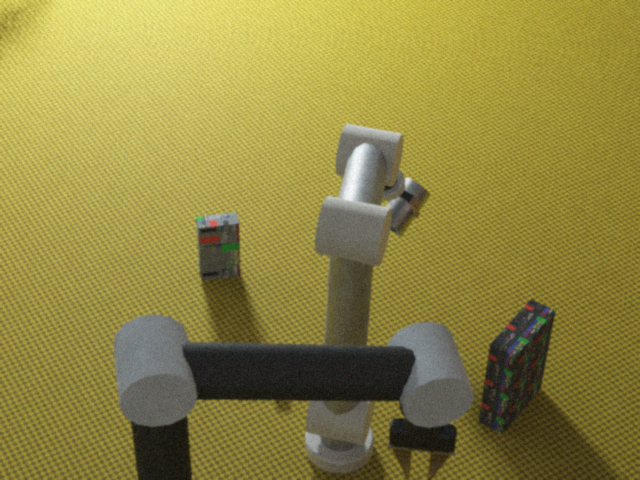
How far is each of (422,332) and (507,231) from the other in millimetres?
1247

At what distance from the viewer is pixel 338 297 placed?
2.368 m

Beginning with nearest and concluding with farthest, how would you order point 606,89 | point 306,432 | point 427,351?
point 427,351 → point 306,432 → point 606,89

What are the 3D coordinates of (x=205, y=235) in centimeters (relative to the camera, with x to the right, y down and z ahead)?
(-25.2, -1.0, 292.2)

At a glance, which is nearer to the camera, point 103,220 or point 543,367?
point 543,367

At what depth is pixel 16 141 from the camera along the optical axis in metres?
3.382

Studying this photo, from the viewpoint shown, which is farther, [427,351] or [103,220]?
[103,220]

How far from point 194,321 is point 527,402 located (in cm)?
74.1

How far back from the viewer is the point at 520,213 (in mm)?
3206

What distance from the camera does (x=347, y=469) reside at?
2.594 meters

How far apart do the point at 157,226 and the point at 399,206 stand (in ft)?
2.082

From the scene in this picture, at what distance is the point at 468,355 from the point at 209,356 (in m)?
1.121

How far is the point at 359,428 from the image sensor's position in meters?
2.526

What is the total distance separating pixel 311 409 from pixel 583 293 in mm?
791

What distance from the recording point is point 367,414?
8.345ft

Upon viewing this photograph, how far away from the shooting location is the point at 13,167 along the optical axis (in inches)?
130.03

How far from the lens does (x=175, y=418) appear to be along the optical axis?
1.836 metres

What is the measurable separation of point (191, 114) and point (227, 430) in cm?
108.5

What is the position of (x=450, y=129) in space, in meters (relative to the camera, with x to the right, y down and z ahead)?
(0.340, -0.288, 3.455)

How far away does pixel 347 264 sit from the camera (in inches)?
91.20

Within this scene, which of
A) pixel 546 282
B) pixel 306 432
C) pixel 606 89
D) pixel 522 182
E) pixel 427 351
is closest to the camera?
pixel 427 351

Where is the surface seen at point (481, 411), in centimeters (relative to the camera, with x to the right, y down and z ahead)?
(32.7, 34.7, 268.5)
